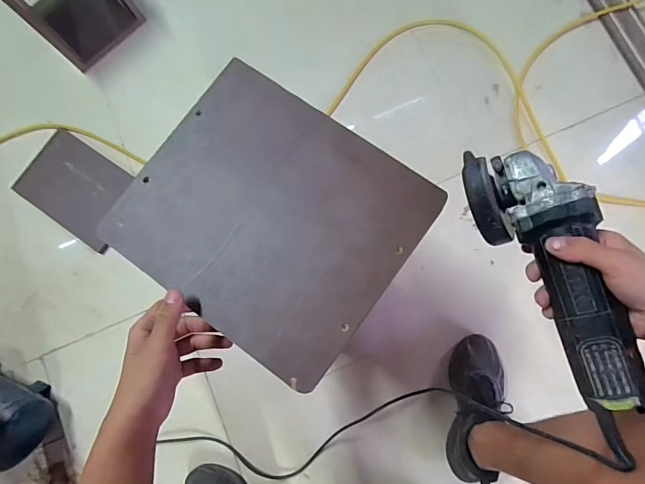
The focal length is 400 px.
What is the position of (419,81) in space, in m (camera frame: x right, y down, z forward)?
(0.241, -0.394, 1.005)

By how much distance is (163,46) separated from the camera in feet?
3.73

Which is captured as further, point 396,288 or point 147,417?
point 396,288

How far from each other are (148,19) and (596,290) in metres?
1.24

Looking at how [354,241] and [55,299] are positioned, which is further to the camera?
[55,299]

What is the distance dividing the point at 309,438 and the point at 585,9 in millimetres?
1245

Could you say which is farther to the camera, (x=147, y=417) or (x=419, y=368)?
(x=419, y=368)

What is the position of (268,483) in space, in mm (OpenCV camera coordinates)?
(-117, 527, 832)

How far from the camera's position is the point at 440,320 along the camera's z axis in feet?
2.97

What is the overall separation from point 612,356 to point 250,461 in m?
0.74

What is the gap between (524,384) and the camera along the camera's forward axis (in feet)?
2.77

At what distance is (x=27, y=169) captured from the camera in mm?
1059

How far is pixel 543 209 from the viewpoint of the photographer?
36.9cm

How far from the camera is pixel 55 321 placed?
95.4cm

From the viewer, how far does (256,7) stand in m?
1.30

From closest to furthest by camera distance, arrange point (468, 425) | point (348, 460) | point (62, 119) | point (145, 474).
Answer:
point (145, 474), point (468, 425), point (348, 460), point (62, 119)

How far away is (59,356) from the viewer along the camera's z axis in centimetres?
92.6

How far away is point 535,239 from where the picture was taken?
1.263ft

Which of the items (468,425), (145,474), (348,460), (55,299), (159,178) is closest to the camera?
(145,474)

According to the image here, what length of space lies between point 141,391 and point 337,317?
0.20m

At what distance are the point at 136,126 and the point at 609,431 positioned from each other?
1148mm

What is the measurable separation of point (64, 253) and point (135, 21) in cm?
65.3

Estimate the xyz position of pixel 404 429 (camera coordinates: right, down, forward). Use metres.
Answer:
(0.181, 0.413, 0.845)
